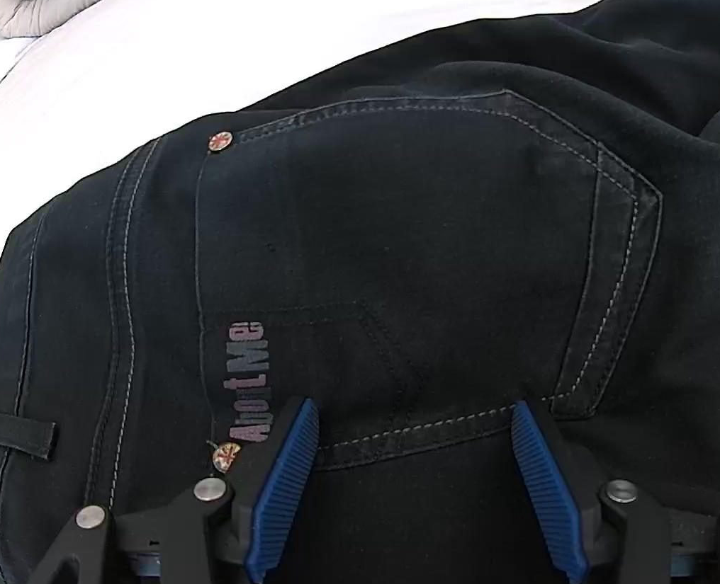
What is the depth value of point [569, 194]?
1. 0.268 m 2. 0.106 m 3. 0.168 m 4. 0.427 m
2
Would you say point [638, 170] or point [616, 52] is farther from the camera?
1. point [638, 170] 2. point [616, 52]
2
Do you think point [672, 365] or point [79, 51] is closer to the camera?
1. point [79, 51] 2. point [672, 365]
2
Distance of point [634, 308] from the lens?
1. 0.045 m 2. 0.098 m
2
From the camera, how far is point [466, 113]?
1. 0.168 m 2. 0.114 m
2
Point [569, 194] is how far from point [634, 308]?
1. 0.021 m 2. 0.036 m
2
